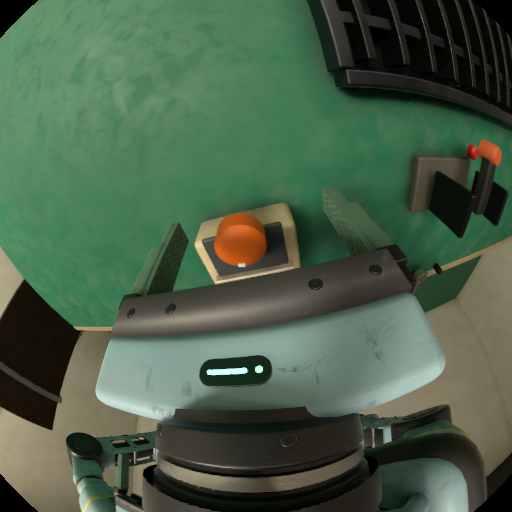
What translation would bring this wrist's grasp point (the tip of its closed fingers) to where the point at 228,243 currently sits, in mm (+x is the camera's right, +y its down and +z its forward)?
(-22, 20, 39)

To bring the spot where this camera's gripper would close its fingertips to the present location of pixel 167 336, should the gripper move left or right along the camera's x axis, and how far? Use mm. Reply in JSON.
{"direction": "left", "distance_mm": 25}

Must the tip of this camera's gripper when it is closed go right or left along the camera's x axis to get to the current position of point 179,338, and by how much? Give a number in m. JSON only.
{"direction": "left", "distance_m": 0.020}

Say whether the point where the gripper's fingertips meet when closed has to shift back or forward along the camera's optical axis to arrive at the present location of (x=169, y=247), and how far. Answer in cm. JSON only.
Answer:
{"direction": "back", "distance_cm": 2.1}

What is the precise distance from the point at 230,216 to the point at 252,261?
5.1 centimetres

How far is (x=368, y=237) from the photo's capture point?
86 mm

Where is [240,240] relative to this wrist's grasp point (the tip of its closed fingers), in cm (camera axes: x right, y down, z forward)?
(-1.0, 1.7, 3.7)

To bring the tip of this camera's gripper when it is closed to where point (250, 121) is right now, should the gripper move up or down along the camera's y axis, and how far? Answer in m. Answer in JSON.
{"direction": "up", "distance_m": 0.114}

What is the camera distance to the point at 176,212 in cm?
25.6

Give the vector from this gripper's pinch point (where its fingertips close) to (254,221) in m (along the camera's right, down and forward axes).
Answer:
(0.003, -0.002, 0.046)

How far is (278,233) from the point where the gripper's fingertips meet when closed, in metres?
0.070

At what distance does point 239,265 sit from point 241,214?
5.2 cm

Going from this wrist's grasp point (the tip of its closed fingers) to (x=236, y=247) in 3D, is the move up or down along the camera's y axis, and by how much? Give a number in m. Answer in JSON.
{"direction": "down", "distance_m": 0.023}

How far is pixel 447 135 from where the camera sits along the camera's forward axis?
0.551ft

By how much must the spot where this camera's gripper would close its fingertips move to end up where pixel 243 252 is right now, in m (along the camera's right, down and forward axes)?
(-0.008, 0.028, 0.047)

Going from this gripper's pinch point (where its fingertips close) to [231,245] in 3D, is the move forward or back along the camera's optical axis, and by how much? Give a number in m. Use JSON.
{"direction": "forward", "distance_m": 0.041}

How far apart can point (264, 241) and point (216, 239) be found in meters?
0.046

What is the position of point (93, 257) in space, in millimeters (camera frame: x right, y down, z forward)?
(-310, 3, 300)

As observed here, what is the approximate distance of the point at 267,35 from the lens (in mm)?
118

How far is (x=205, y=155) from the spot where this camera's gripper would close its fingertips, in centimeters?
11.7
